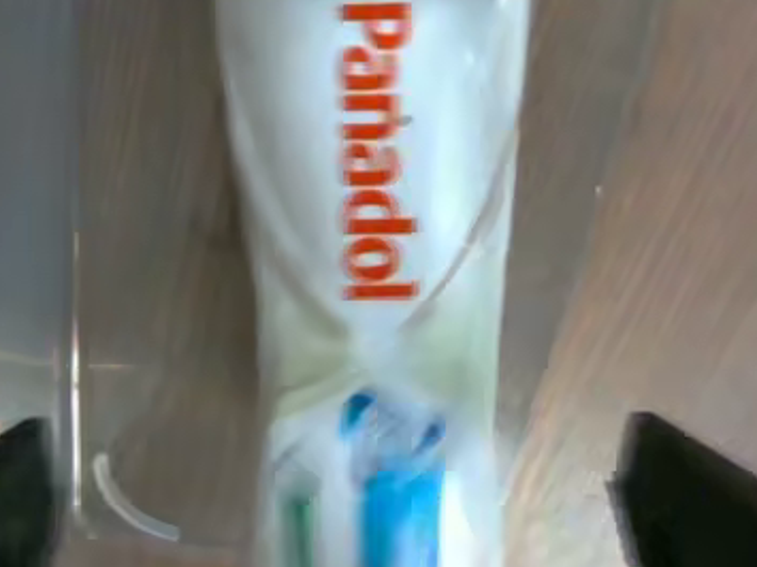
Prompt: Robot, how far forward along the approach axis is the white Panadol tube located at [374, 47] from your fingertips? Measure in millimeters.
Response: 38 millimeters from the fingertips.

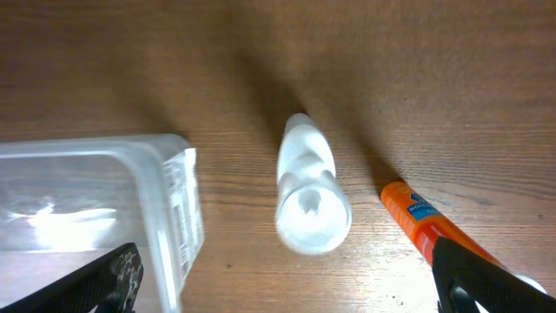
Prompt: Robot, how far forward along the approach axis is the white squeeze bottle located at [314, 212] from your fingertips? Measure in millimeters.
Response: 37 millimeters from the fingertips.

